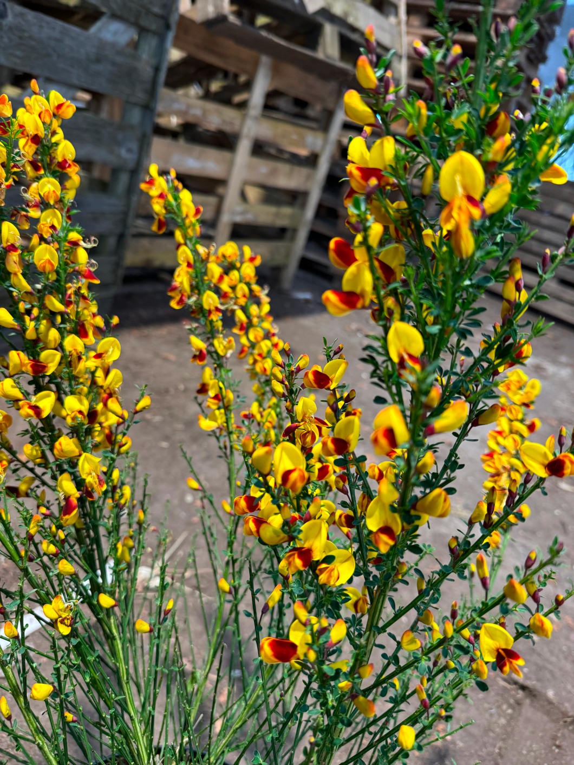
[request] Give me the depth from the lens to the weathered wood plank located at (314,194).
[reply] Maybe 338.6 centimeters.
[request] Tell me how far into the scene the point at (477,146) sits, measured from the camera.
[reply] I'd say 107.5 centimeters.
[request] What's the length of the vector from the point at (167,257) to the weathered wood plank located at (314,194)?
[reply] Somewhere around 82.6 centimeters.
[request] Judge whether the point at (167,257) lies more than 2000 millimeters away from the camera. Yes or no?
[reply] Yes
